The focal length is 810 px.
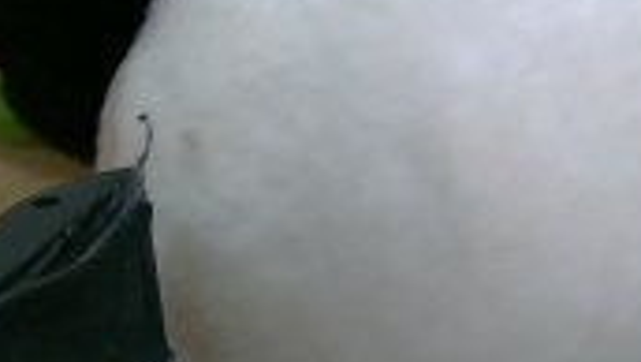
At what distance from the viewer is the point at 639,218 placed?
0.095 m

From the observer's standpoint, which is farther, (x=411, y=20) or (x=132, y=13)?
(x=132, y=13)

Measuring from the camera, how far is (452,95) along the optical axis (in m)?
0.097

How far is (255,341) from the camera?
11.4cm

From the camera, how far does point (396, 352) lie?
0.342 ft

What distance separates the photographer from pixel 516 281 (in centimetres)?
9.6

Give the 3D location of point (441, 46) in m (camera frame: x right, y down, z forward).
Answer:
(0.015, -0.016, 0.098)

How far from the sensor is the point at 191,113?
113 millimetres

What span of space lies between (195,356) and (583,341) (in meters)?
0.056

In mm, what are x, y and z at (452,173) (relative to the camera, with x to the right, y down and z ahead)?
(16, -1, 97)

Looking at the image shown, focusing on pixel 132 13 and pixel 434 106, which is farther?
pixel 132 13

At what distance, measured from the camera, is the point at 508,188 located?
9.5cm

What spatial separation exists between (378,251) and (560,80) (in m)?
0.031

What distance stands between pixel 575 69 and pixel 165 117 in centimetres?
5.5

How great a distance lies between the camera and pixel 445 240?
98 millimetres

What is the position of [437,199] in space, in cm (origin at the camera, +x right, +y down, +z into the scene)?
(1.4, 0.2, 9.8)

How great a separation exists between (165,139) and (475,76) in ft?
0.144

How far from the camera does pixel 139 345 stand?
89 millimetres

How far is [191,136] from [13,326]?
4.7 centimetres

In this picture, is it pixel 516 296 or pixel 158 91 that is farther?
pixel 158 91
